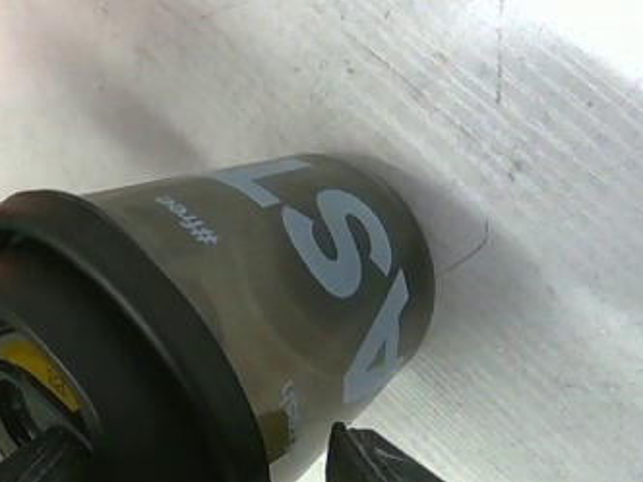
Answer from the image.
Is the surface at (57, 316) nearer the camera than the surface at (322, 291) is? (yes/no) Answer: Yes
Need the farther of the surface at (37, 90) and the surface at (254, 268) from the camera. Answer: The surface at (37, 90)
I need to know which is nearer the camera, the surface at (378, 324) or the surface at (74, 204). Answer: The surface at (74, 204)
how far is it the surface at (37, 90) to the surface at (12, 291) Answer: 18.7cm
Let me know the depth of the surface at (12, 291). Answer: 12.2cm
